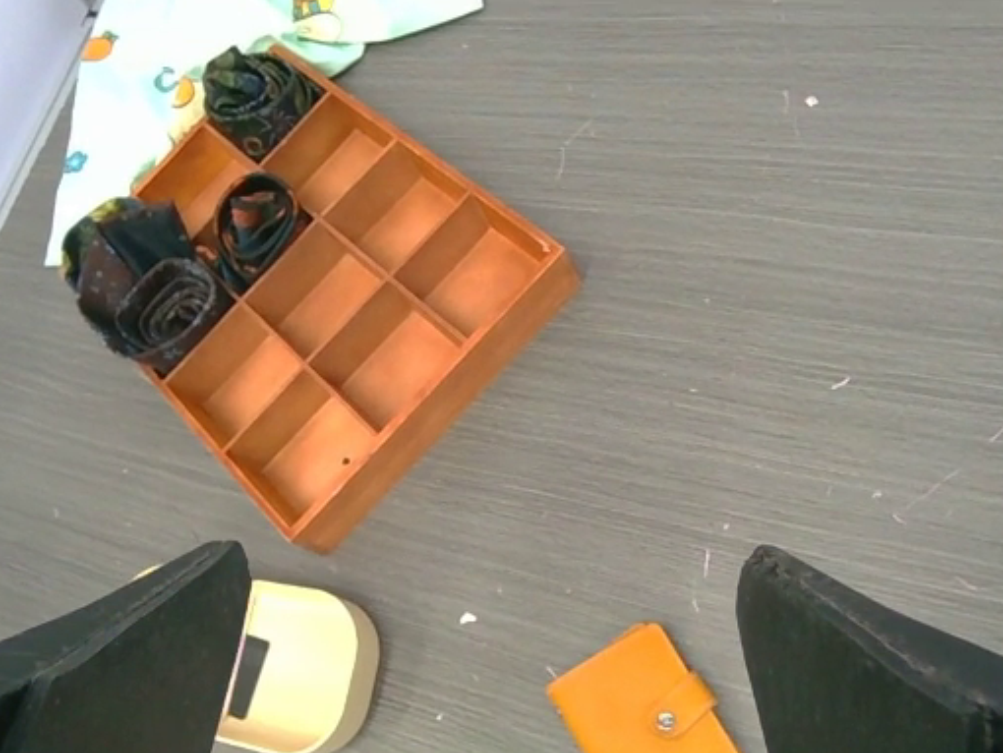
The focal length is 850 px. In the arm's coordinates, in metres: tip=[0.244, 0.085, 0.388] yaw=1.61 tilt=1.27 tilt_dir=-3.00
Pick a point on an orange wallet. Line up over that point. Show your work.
Orange wallet: pixel (638, 704)
Going straight down, the gripper lands at: (694, 721)
Gap right in the picture ~ -0.031 m
Gap up in the picture ~ 0.010 m
Picture right, in the arm's axes = (cos(yaw), sin(yaw)) = (cos(1.61), sin(1.61)) = (-0.039, 0.999)
Picture up, in the arm's axes = (-sin(yaw), cos(yaw)) = (-0.999, -0.039)
Move = gap right * picture right + gap up * picture up = -0.031 * (-0.039, 0.999) + 0.010 * (-0.999, -0.039) = (-0.009, -0.031) m
Target = tip + move = (0.244, 0.085) + (-0.009, -0.031) = (0.235, 0.054) m
Distance to move = sqrt((-0.009)**2 + (-0.031)**2) = 0.032 m
Already lined up (within 0.02 m)? 0.032 >= 0.02, so no
